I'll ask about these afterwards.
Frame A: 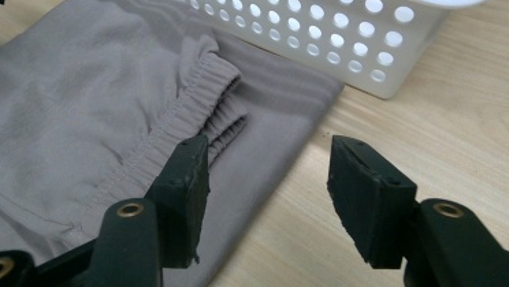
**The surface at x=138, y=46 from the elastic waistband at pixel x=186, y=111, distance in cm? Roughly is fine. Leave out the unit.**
8

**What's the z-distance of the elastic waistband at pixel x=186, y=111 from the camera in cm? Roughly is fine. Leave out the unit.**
18

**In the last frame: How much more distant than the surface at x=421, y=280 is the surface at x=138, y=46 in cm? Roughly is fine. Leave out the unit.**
15

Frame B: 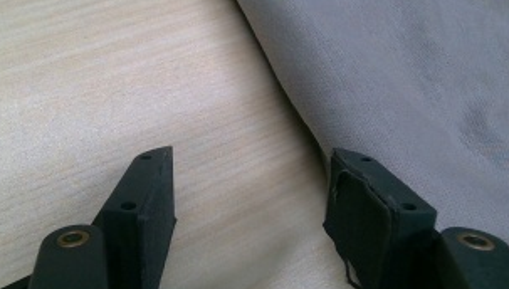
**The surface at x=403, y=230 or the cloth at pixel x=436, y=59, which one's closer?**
surface at x=403, y=230

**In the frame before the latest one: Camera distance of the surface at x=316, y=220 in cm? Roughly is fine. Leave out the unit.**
17

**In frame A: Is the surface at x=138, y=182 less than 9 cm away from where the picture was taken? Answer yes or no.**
No

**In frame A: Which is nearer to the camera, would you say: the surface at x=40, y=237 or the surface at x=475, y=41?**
surface at x=40, y=237

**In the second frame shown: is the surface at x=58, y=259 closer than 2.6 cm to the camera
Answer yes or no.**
No

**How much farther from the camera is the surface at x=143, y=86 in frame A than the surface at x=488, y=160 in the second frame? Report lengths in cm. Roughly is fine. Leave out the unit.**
5

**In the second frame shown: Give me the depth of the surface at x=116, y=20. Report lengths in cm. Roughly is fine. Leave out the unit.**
13

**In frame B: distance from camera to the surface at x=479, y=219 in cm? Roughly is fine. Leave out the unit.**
13

